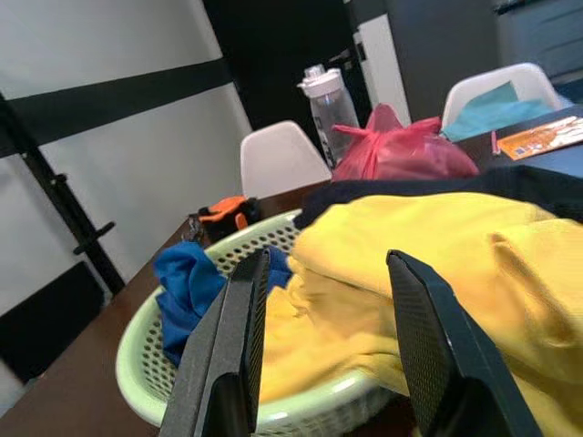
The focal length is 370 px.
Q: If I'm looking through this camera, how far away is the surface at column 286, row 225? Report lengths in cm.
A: 42.9 cm
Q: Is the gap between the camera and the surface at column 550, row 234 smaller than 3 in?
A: Nope
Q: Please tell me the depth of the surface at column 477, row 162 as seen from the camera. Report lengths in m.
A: 0.584 m
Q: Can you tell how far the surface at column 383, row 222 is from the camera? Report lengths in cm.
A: 22.0 cm
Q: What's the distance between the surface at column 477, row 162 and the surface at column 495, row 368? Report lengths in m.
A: 0.588 m
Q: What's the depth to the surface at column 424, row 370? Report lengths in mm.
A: 81 mm
